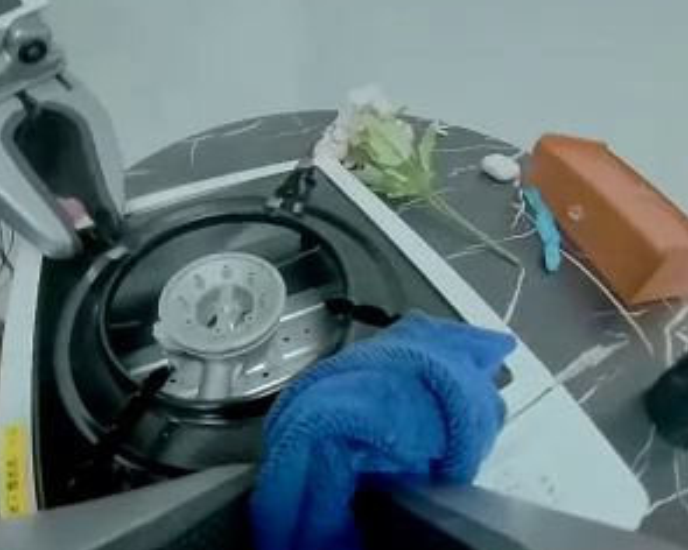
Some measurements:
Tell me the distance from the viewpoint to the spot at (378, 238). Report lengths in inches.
8.7in

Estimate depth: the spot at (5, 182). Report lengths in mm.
141mm

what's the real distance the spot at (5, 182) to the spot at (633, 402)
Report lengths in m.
0.472m

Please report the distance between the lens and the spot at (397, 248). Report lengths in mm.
216mm

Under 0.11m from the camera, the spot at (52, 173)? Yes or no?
No

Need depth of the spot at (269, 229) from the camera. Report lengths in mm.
220mm

